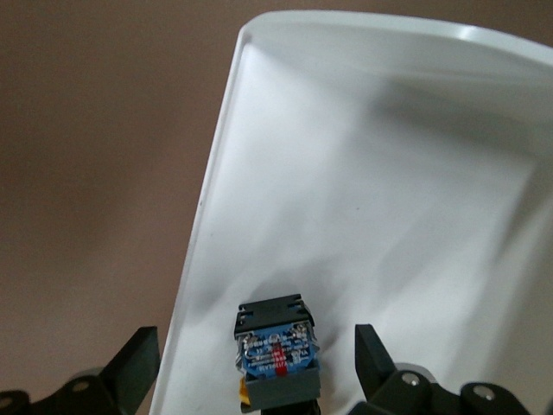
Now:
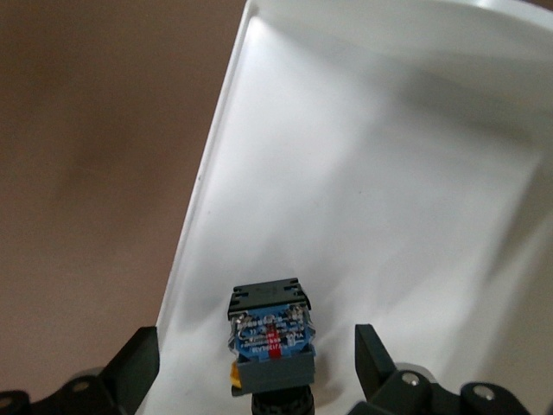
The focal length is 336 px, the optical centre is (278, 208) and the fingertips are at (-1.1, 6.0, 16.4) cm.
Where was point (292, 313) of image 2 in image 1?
[296, 331]
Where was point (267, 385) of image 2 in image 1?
[275, 401]
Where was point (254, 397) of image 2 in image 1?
[263, 412]
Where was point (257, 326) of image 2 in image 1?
[262, 346]
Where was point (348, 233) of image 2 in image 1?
[346, 244]
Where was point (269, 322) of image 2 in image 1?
[274, 341]
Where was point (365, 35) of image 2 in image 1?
[350, 56]
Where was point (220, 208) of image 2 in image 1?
[222, 230]
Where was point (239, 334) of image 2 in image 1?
[246, 353]
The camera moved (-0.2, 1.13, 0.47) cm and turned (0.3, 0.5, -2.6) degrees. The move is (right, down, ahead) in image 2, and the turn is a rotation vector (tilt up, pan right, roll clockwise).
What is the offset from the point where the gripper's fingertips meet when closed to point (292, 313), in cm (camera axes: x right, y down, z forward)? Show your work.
In image 1: (296, 331)
Lens distortion: small
With the camera's turn undone = (296, 331) rotated by (-0.3, -0.5, 2.6) degrees = (287, 334)
Disparity in y = 334 - 313 = 21 px
Pixels from centre = 334 - 208 = 126 px
Depth = (focal length * move down - pixels from centre * move ahead) / disparity = (336 * 1.13 - 126 * 0.47) / 21 = (379.68 - 59.22) / 21 = 320.46 / 21 = 15.3 cm
Right of the camera = (x - centre x) * depth / focal length = (292 - 278) * 15.3 / 336 = 0.6 cm
Down from the camera = (y - centre y) * depth / focal length = (313 - 208) * 15.3 / 336 = 4.8 cm
From the fingertips = (right, down, depth) - fingertips = (0.6, 4.8, 15.3) - (-1.1, 6.0, 16.4) = (1.7, -1.2, -1.1) cm
Between the fingers? maybe
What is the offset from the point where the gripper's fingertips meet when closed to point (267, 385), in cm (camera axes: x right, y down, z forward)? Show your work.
In image 1: (275, 401)
Lens distortion: small
With the camera's turn undone = (275, 401) rotated by (-0.3, -0.5, 2.6) degrees = (263, 403)
Disparity in y = 403 - 385 = 18 px
Pixels from centre = 403 - 208 = 195 px
Depth = (focal length * move down - pixels from centre * move ahead) / disparity = (336 * 1.13 - 195 * 0.47) / 18 = (379.68 - 91.65) / 18 = 288.03 / 18 = 16.0 cm
Right of the camera = (x - centre x) * depth / focal length = (267 - 278) * 16.0 / 336 = -0.5 cm
Down from the camera = (y - centre y) * depth / focal length = (385 - 208) * 16.0 / 336 = 8.4 cm
From the fingertips = (right, down, depth) - fingertips = (-0.5, 8.4, 16.0) - (-1.1, 6.0, 16.4) = (0.6, 2.4, -0.4) cm
Between the fingers? no
